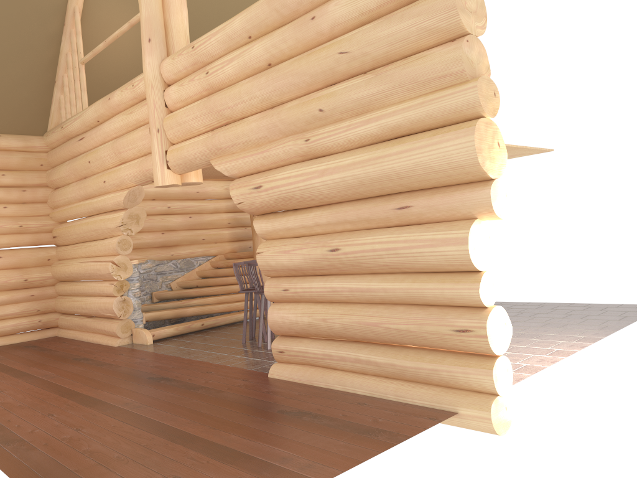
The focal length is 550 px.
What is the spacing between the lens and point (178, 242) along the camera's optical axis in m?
12.2

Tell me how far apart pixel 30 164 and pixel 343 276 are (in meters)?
9.06

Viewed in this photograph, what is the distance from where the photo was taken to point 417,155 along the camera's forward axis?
16.0ft

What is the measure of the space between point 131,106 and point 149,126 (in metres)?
1.07

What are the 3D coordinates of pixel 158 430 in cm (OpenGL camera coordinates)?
(-144, -172, -496)

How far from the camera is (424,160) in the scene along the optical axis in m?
4.82

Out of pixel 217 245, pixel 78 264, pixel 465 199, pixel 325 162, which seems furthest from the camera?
pixel 217 245

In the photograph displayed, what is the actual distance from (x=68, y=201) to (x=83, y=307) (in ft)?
7.22

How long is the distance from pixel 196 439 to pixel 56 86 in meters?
9.62

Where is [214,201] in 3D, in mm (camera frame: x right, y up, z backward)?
(-2436, 880, -12898)

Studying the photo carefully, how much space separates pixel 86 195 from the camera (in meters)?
10.6

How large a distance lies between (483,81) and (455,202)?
1.02 m

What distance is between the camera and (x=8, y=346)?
11159 millimetres

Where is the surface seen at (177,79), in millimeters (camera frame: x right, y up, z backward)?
(-2076, 2342, -8129)

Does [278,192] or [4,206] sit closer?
[278,192]

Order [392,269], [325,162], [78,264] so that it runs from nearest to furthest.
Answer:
[392,269] → [325,162] → [78,264]

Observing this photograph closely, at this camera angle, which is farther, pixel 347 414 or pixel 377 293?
pixel 377 293

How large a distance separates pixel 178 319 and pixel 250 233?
2717mm

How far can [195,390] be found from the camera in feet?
20.5

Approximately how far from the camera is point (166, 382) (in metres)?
6.78

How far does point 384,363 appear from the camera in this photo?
17.6 feet

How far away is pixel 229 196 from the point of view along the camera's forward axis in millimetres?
13191
